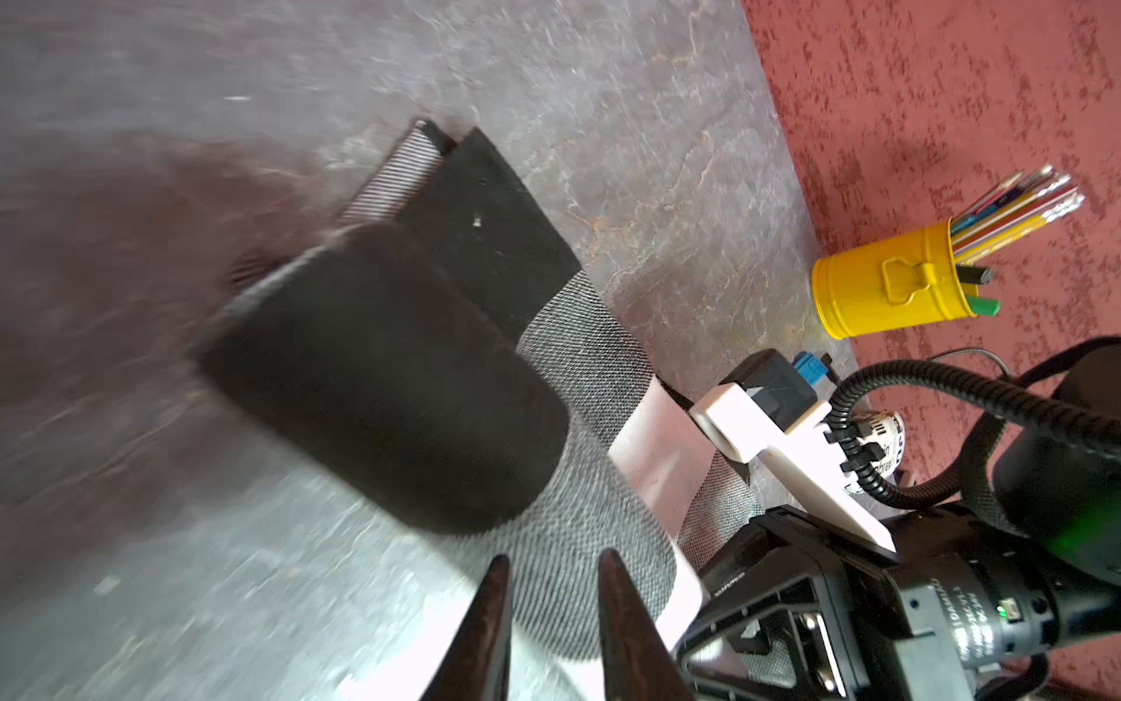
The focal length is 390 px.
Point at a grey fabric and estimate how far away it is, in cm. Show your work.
Position in the image: (589, 358)
Opposite edges: (545, 305), (637, 404)
Size in pixels = sqrt((637 - 545)^2 + (404 - 305)^2) = 135 px
Real size ≈ 8.1 cm
Depth = focal length * real size / size in pixels = 390 * 8.1 / 135 = 23.4 cm
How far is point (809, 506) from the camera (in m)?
0.189
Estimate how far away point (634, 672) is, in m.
0.062
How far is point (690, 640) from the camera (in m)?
0.159
